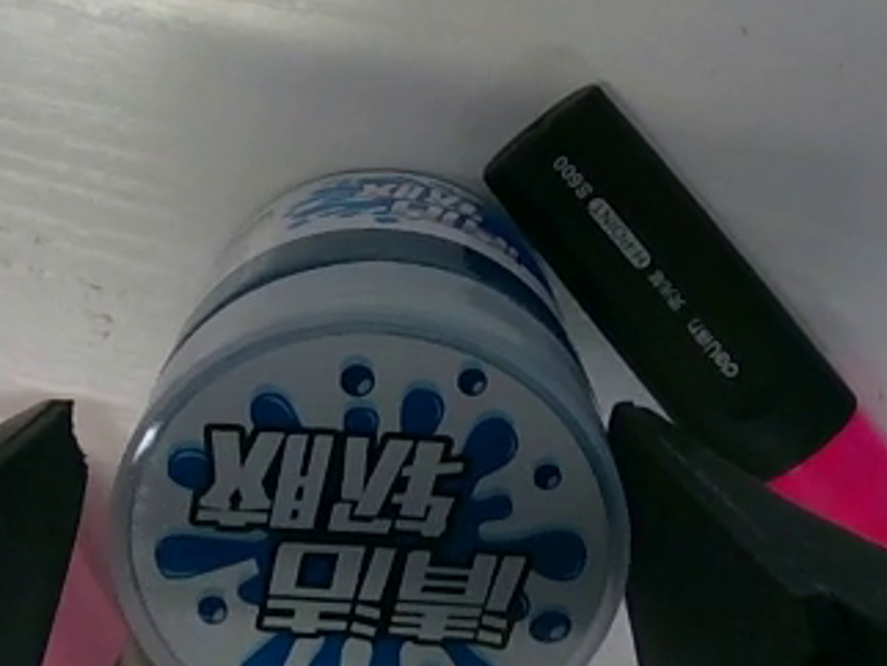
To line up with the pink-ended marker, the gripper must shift right.
